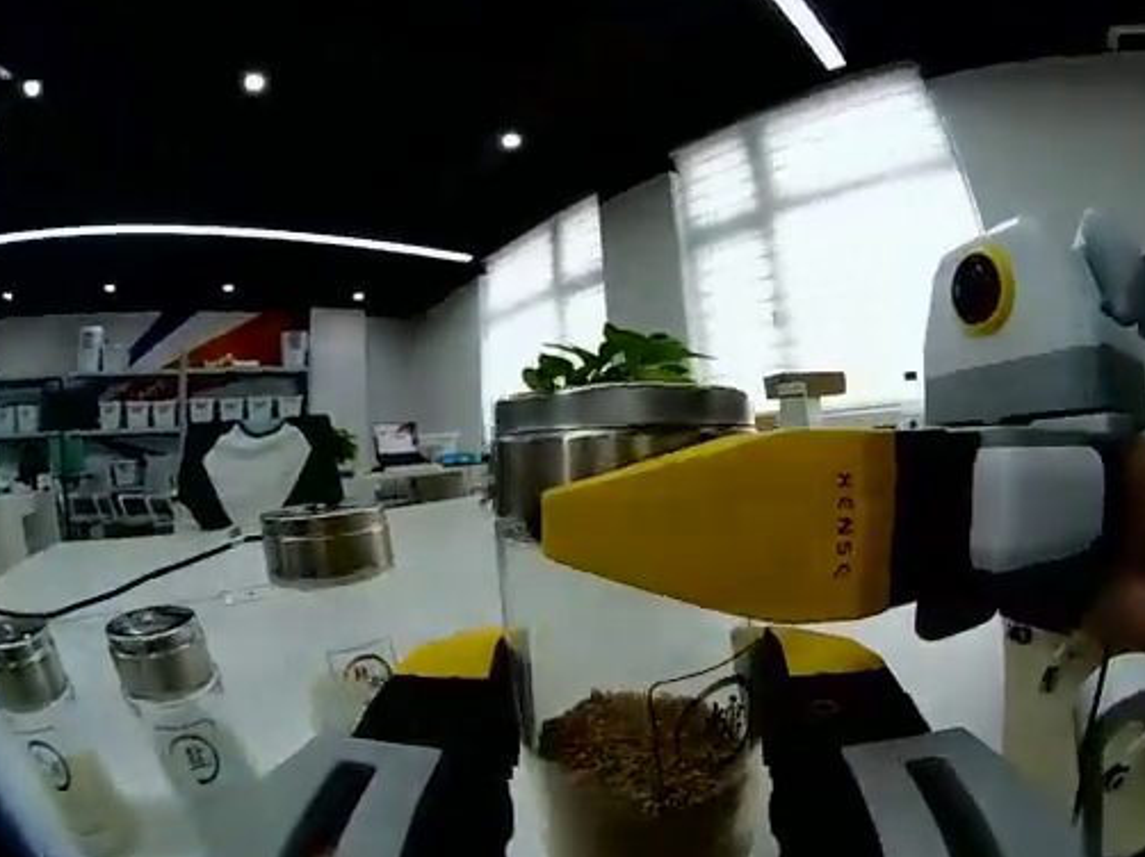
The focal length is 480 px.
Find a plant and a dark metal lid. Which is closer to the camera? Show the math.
Plant: at (630, 356), depth ~ 98.0 cm
Dark metal lid: at (630, 404), depth ~ 7.6 cm
Comparison: 7.6 < 98.0
Answer: dark metal lid
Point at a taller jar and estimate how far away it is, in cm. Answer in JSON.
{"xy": [630, 694], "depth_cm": 7.6}
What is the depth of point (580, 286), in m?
3.45
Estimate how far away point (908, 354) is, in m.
2.01
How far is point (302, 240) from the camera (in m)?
2.75
